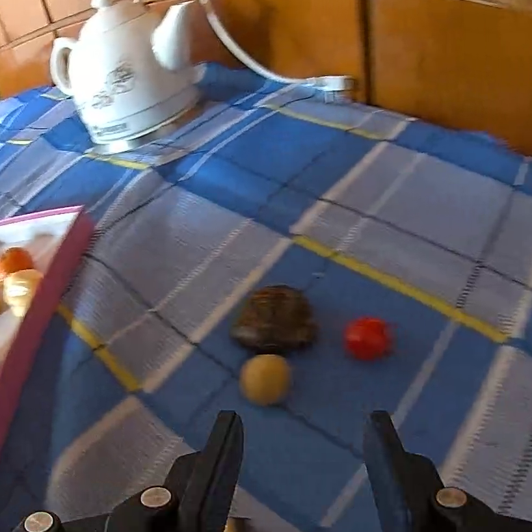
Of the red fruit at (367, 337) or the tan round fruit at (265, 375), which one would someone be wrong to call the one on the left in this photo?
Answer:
The red fruit.
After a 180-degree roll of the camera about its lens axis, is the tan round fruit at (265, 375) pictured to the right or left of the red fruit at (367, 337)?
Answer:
Right.
